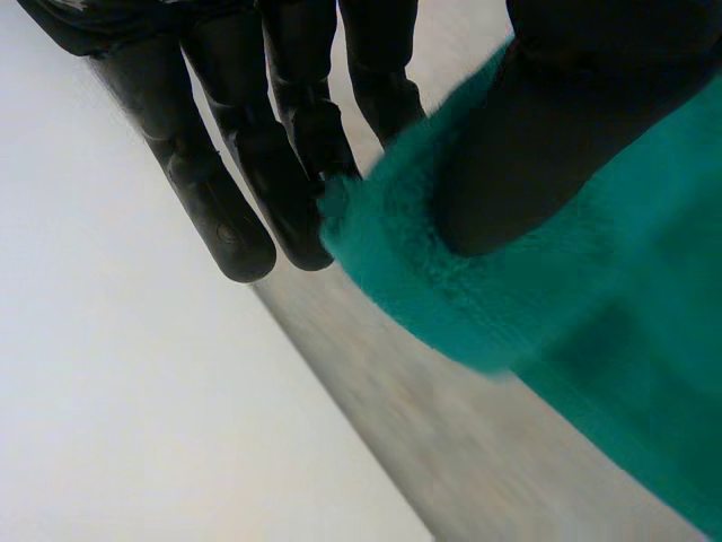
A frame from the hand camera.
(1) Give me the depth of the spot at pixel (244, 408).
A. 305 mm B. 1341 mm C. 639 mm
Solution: C. 639 mm
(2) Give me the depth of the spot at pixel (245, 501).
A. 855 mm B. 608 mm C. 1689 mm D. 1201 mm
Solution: B. 608 mm
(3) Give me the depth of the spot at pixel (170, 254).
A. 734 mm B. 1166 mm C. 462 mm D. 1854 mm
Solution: A. 734 mm
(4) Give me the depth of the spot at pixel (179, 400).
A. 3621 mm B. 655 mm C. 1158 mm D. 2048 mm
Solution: B. 655 mm
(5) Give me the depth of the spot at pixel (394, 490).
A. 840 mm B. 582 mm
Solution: B. 582 mm
